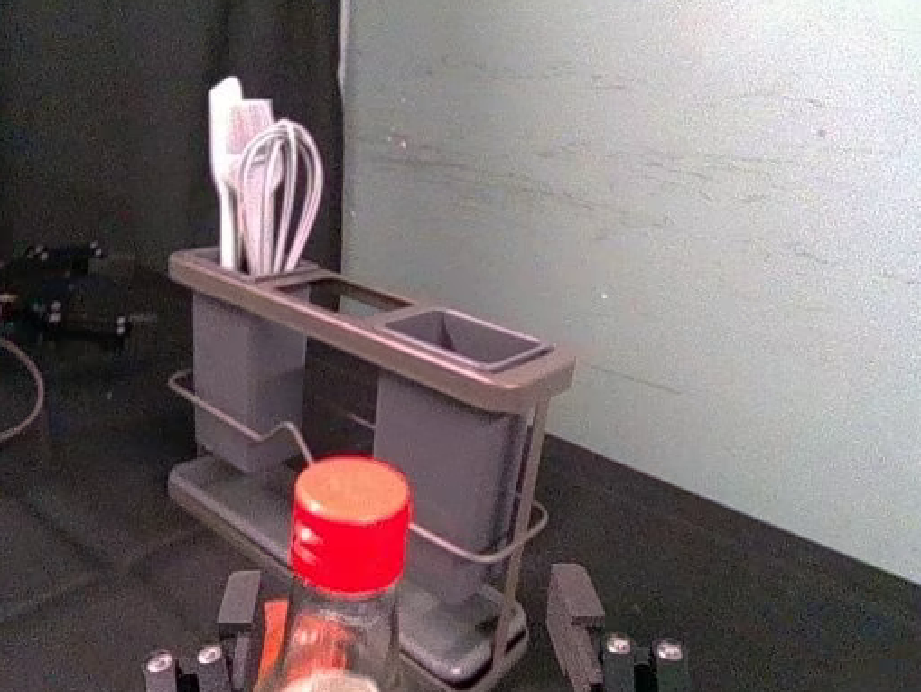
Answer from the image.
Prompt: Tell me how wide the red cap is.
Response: 1.1 inches or so.

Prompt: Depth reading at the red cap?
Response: Looks like 6.9 inches.

